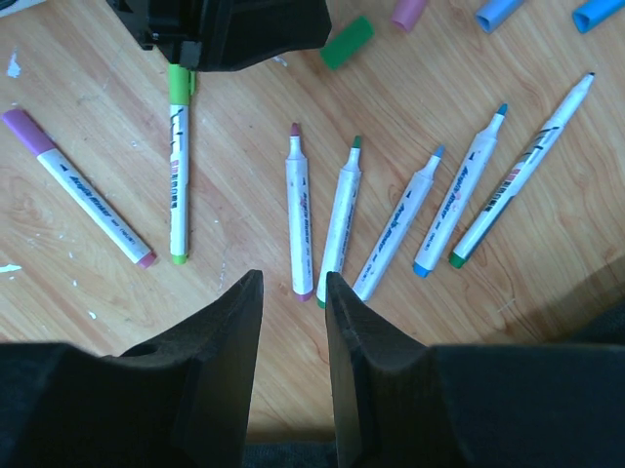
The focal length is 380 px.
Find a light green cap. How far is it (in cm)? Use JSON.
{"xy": [181, 78], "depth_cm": 21.4}
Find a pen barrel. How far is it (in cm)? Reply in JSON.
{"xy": [298, 197], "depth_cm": 22.9}
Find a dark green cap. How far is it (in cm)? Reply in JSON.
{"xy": [354, 36], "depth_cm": 20.4}
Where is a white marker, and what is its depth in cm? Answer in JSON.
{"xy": [482, 146], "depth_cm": 21.6}
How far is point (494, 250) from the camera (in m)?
0.244
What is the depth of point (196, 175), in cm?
23.9
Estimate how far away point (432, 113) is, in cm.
22.1
